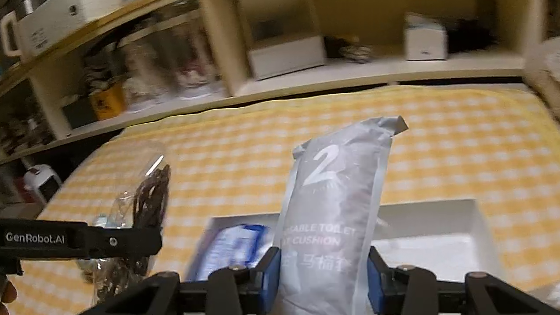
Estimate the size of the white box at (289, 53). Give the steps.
Actual size: about 17.8 cm
Edge pixels: (250, 63), (324, 45)
Size in the image = sqrt((324 - 250)^2 + (63 - 45)^2) = 76 px
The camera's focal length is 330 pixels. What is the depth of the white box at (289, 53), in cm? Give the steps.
Depth = focal length * actual size / size in the image = 330 * 17.8 / 76 = 77.3 cm
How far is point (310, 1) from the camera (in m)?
0.702
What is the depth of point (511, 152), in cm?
43.4
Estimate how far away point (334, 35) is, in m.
0.813
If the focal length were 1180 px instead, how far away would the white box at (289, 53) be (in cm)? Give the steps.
Depth = focal length * actual size / size in the image = 1180 * 17.8 / 76 = 276.4 cm
